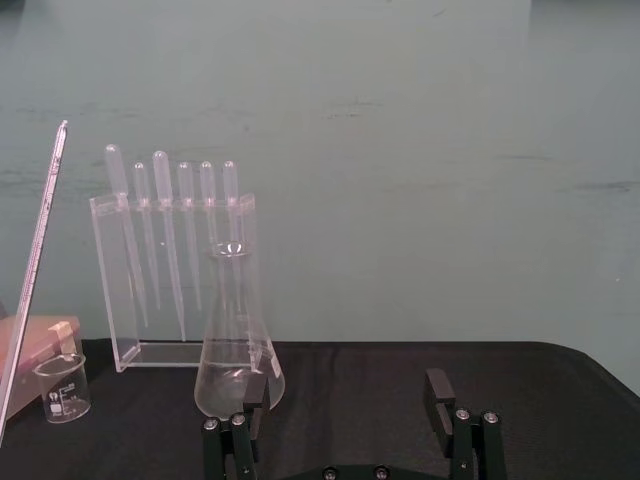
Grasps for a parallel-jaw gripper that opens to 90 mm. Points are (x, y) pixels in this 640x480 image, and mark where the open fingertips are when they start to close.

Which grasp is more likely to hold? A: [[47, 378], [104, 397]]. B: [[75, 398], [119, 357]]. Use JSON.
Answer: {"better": "A", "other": "finger_hits_object"}

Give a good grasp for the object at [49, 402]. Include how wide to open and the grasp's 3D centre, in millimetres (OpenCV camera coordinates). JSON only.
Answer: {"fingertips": [[26, 405], [103, 380]], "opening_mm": 61, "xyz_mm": [-239, 136, 363]}

